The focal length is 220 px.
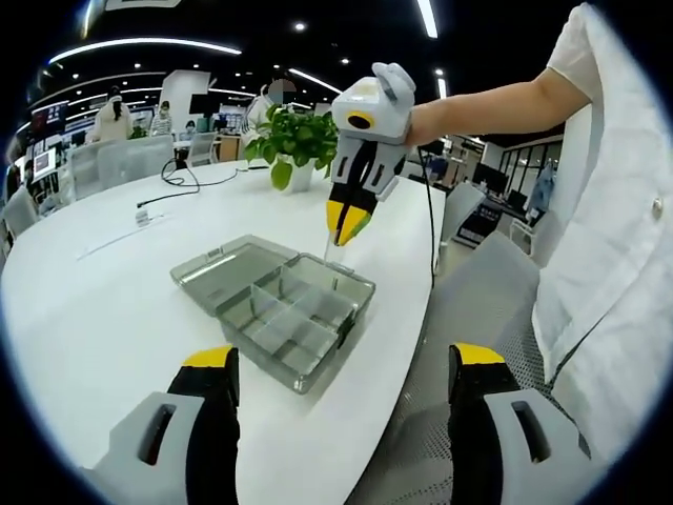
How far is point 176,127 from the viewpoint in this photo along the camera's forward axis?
3022 mm

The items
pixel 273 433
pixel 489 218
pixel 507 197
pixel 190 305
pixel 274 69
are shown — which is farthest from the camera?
pixel 274 69

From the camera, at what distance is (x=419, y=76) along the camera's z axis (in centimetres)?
325.1

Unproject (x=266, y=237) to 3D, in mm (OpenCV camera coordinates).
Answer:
(-153, -30, 434)

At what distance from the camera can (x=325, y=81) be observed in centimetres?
418.8

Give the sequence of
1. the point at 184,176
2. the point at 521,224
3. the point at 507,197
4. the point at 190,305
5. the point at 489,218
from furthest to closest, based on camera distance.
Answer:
1. the point at 507,197
2. the point at 489,218
3. the point at 521,224
4. the point at 184,176
5. the point at 190,305

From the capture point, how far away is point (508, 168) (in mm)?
4076

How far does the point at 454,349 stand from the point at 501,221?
9.973 ft

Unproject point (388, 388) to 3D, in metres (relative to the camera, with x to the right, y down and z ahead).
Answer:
(0.050, 0.147, 0.201)

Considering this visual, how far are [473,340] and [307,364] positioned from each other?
0.619ft

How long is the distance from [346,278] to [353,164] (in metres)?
0.147

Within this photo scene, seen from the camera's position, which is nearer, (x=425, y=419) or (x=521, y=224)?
(x=425, y=419)

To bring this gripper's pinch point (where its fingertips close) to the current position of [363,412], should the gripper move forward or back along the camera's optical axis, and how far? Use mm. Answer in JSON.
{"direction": "forward", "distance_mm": 57}

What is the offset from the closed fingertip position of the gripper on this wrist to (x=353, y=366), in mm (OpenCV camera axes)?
(10, 69, 107)

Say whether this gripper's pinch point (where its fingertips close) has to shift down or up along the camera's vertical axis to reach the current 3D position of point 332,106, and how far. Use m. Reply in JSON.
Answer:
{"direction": "up", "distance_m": 0.201}

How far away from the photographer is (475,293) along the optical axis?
266 mm

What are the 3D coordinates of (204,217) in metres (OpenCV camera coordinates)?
(-0.332, -0.083, 0.460)

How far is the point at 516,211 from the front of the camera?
221.0 cm

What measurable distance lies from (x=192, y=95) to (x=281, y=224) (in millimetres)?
3759

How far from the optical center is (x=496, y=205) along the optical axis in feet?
7.542

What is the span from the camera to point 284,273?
28.1 cm

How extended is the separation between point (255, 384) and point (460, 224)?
3.752 feet

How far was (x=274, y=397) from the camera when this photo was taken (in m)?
0.171

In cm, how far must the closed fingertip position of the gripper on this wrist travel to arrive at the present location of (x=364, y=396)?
11.7

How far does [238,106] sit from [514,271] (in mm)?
5927

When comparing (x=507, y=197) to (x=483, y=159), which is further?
(x=483, y=159)
